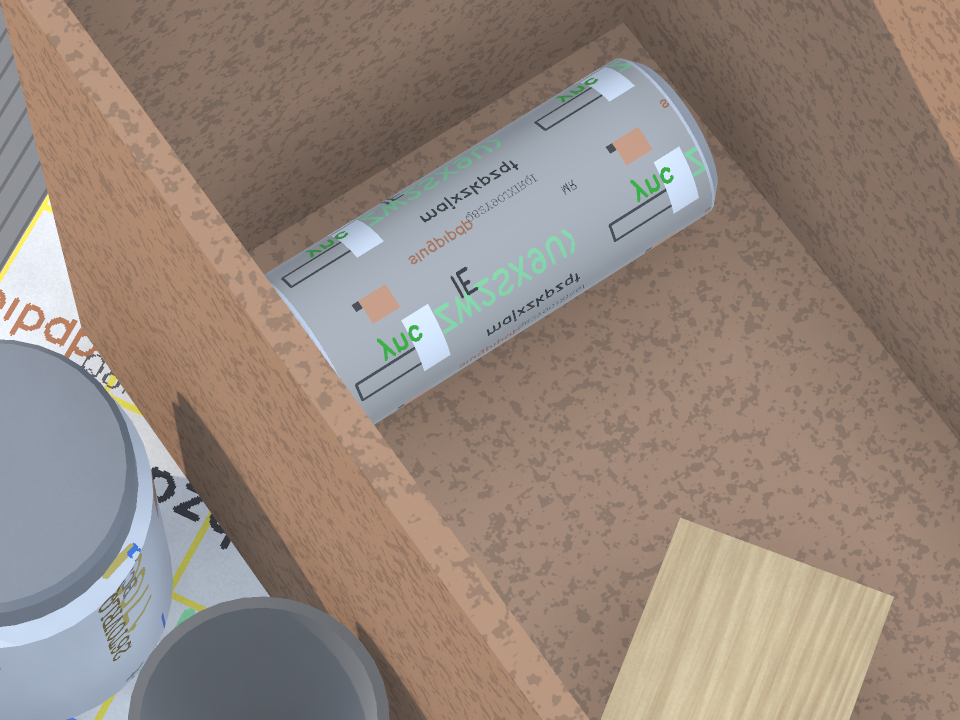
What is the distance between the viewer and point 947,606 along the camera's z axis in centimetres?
95.5

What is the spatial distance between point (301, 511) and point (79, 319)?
0.174 meters

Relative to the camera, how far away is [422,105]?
98.7 cm

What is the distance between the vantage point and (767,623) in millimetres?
889

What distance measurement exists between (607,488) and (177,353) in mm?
160

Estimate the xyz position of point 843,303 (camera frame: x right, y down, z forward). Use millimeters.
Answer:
(108, -17, 992)

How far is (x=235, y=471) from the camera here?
0.888 meters

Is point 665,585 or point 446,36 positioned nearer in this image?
point 665,585

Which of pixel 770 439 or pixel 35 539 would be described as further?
pixel 770 439

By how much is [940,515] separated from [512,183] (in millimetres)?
157

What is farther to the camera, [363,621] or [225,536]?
[225,536]

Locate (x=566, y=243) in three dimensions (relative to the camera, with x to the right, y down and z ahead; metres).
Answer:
(0.025, -0.033, 0.949)

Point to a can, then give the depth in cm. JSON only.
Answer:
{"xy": [501, 235], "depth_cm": 94.3}

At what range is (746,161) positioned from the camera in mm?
1001

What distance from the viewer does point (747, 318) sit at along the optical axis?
990 mm

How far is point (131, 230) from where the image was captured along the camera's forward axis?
32.42 inches

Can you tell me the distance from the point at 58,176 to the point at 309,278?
92 millimetres

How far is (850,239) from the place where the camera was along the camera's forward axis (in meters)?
0.962
